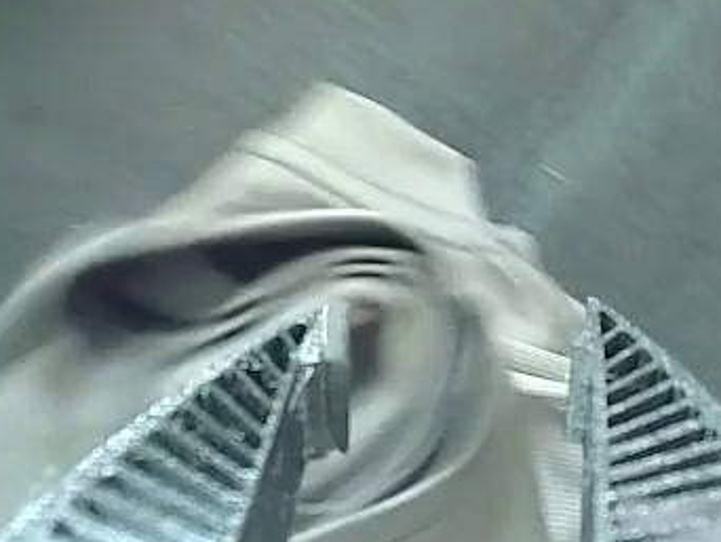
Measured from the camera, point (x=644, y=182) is 238 mm away.
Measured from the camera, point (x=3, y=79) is 249 mm away.
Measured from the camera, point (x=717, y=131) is 242 mm away.
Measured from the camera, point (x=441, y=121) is 244 mm away.
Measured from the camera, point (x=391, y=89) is 247 mm away.
